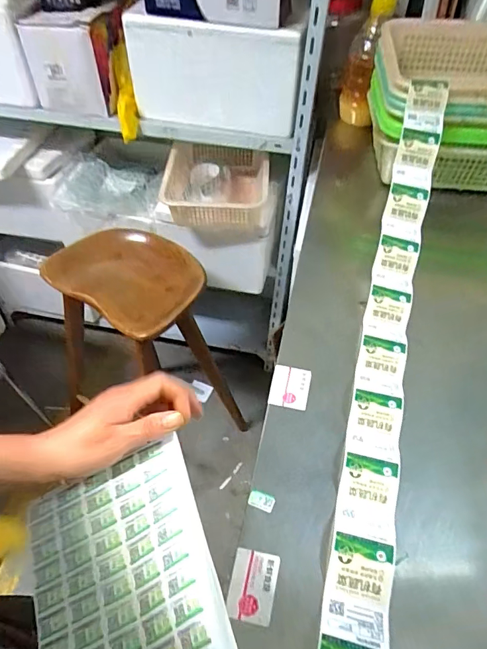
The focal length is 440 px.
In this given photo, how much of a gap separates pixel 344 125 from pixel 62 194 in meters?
0.778

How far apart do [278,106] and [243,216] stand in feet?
0.827

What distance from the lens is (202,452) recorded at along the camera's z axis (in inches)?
60.13

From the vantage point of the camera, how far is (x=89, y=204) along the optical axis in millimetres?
1249

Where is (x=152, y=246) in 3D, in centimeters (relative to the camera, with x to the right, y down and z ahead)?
(-22.3, -18.4, 111.1)

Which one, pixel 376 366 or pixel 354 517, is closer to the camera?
pixel 354 517

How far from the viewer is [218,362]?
1835 mm

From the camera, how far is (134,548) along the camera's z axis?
33.0 cm

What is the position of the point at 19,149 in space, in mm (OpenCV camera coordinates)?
(-607, -464, 1267)

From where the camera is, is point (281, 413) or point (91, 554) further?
point (281, 413)

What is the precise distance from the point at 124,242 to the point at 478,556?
997 millimetres

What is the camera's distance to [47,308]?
177.7 cm

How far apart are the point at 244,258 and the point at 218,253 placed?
0.088m

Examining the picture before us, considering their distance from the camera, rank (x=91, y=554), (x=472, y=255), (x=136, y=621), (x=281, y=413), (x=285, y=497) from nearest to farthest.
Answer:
(x=136, y=621)
(x=91, y=554)
(x=285, y=497)
(x=281, y=413)
(x=472, y=255)

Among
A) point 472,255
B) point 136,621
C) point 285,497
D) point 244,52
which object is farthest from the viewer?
point 244,52

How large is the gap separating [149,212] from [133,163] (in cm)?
29.2

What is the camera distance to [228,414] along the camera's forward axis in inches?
62.82

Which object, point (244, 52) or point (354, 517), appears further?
point (244, 52)

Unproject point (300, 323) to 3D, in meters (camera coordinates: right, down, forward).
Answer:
(0.200, 0.004, 1.550)

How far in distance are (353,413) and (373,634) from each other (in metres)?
0.222

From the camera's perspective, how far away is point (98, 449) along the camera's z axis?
356mm

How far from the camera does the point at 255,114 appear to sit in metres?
1.122

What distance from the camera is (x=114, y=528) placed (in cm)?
34.7
